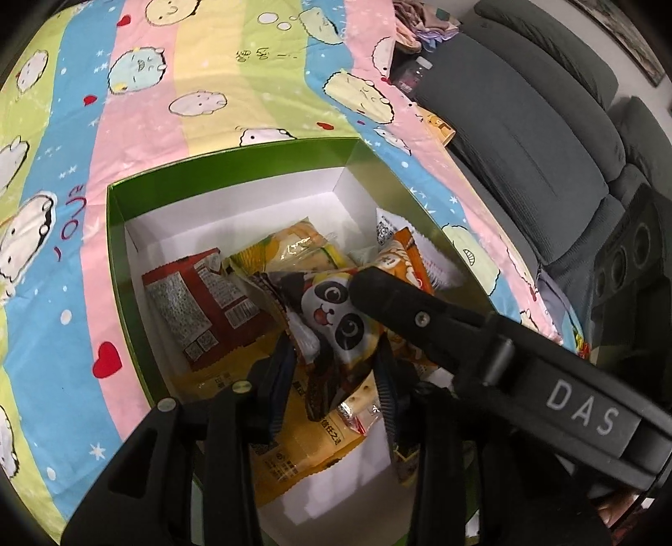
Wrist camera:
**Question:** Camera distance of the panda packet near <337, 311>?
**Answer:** 105mm.

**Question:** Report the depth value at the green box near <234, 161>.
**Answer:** 152mm.

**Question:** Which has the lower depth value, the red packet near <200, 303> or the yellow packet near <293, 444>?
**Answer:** The yellow packet.

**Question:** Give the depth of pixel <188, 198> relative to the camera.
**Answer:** 151mm.

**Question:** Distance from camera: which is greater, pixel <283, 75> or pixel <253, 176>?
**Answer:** Pixel <283, 75>.

